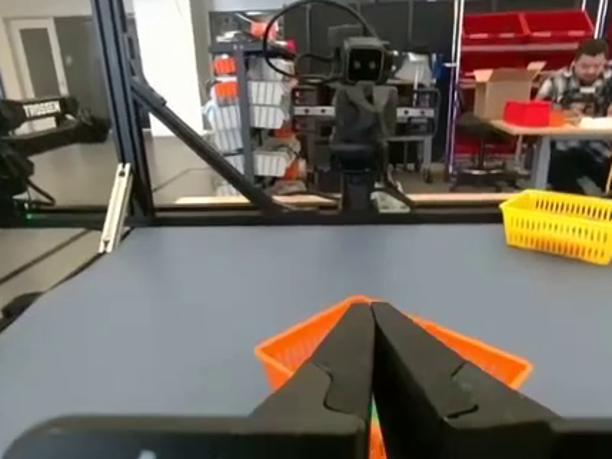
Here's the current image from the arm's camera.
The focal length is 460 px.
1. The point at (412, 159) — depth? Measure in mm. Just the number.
3962
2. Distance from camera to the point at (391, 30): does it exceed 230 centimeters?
Yep.
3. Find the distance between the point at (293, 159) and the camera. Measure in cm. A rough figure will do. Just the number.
293
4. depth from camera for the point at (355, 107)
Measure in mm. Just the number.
523
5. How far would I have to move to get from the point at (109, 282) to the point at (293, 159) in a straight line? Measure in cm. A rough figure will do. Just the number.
243
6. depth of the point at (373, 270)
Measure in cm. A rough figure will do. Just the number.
56
